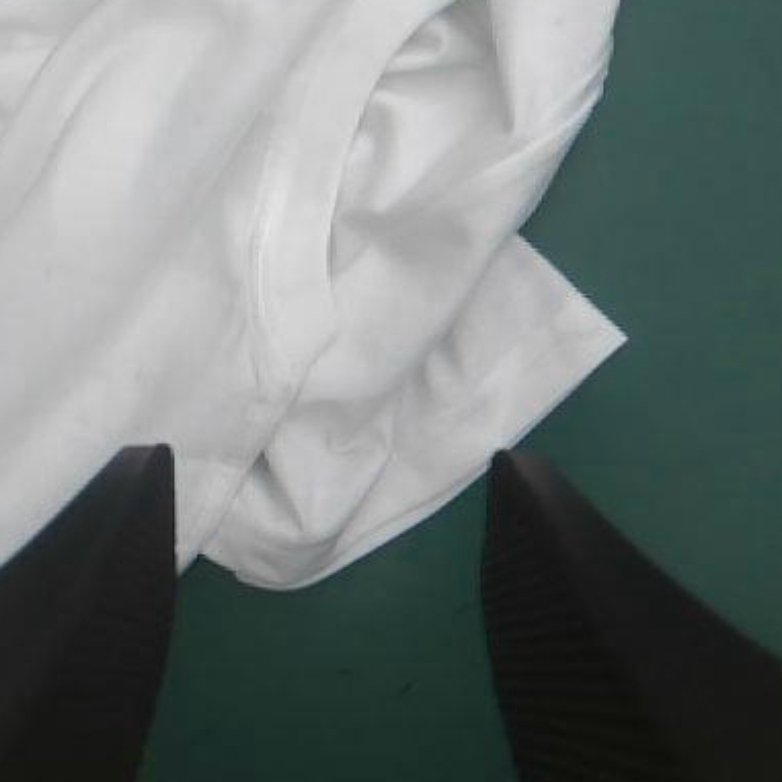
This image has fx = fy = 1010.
| the white T-shirt seen at [193, 200] fingertip range | 21.5 centimeters |
